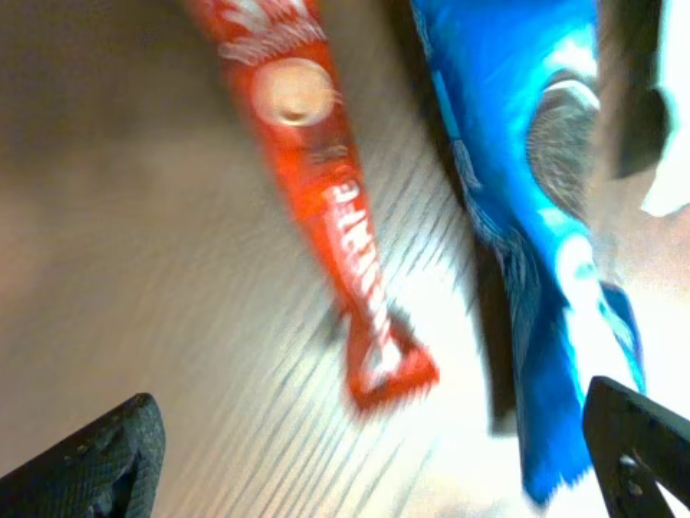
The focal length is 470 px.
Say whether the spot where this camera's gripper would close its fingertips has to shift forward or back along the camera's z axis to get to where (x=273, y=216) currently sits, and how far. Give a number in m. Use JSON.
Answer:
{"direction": "forward", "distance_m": 0.053}

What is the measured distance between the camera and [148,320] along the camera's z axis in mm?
154

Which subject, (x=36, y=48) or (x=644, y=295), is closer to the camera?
(x=36, y=48)

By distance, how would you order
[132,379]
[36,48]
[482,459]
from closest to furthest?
[36,48], [132,379], [482,459]

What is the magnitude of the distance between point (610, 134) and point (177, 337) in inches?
6.34

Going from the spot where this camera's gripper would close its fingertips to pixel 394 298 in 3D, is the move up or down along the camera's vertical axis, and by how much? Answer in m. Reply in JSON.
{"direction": "up", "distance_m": 0.021}

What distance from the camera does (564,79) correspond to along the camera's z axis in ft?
0.395

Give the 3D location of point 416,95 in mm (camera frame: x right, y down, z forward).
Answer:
(22, -50, 142)

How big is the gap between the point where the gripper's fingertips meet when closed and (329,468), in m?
0.103

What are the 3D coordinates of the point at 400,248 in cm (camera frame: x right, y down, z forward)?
(1.9, -0.4, 15.7)

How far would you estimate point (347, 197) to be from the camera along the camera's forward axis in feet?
0.465

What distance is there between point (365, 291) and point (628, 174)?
0.102 metres

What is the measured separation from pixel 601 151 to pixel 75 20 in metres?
0.164

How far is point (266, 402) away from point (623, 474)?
0.391 feet

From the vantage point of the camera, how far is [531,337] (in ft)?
0.493

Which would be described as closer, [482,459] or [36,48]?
[36,48]

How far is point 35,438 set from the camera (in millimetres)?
162

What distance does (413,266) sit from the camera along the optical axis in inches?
6.31

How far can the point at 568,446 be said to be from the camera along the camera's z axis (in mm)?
153

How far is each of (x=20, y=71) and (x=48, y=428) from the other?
0.114 meters

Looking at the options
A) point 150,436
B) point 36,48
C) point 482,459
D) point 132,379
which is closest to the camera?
point 150,436

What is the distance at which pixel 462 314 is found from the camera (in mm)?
169

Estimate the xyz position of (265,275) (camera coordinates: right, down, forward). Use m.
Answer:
(-0.026, 0.005, 0.154)

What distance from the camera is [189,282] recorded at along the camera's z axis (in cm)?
15.1

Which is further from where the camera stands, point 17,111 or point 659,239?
point 659,239

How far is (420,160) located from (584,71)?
5.2cm

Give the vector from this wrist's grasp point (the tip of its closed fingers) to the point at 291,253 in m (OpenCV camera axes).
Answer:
(-0.021, -0.036, 0.058)
